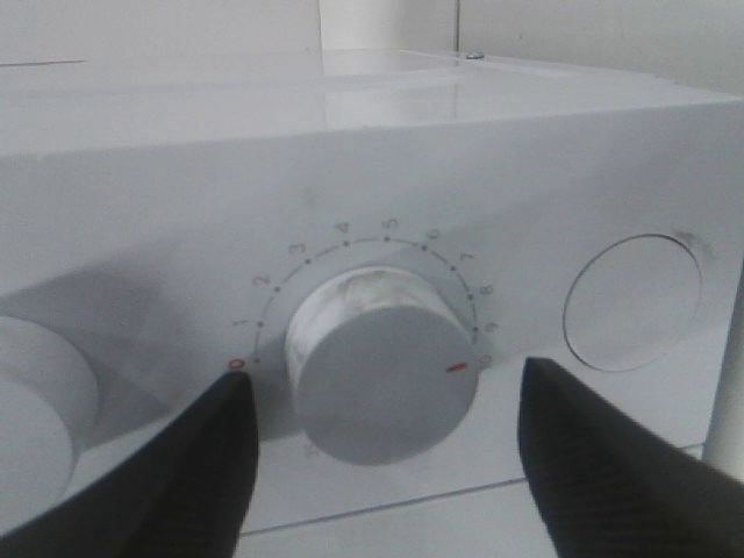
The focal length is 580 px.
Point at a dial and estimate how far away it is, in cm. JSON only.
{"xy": [378, 371], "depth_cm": 11.0}
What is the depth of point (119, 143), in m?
0.103
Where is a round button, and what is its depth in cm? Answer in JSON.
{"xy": [634, 302], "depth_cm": 13.4}
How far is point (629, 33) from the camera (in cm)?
20.0
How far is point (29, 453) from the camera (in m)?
0.102
